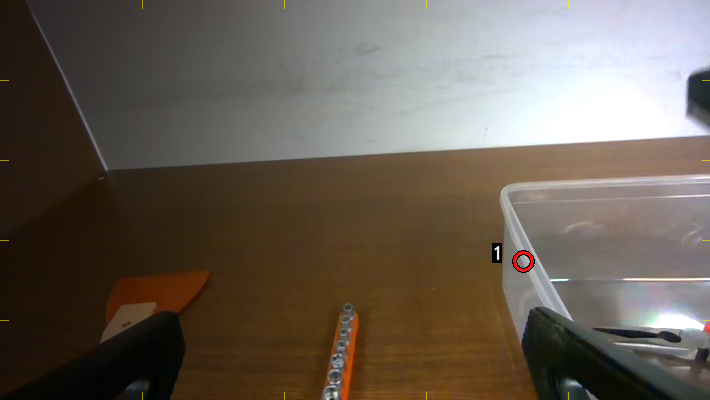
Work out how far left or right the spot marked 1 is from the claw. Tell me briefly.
Estimate: 102 mm to the right.
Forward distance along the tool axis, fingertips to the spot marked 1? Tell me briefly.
Roughly 110 mm.
